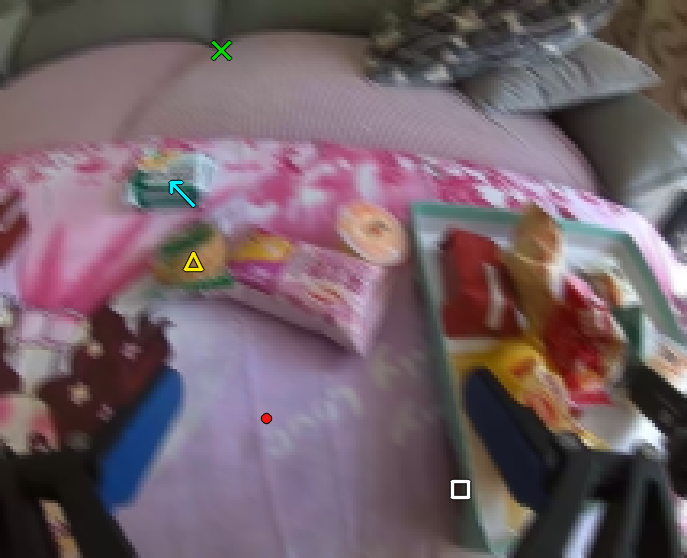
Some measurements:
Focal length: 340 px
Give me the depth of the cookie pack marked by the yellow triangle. approximately 17.4 cm
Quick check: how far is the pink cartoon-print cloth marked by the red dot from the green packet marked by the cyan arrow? approximately 18.3 cm
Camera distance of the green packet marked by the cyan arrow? approximately 22.4 cm
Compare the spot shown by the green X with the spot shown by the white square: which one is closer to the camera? the spot shown by the white square
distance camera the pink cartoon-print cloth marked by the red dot approximately 16.2 cm
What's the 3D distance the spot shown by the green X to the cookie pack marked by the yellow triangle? approximately 64.2 cm
